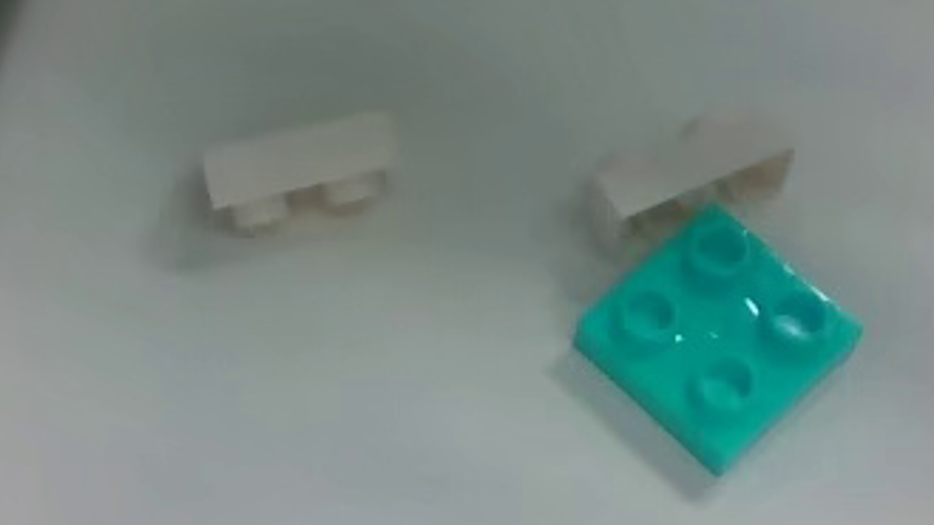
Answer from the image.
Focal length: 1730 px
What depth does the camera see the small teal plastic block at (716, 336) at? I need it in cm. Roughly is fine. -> 27cm
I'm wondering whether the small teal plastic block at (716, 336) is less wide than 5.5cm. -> Yes
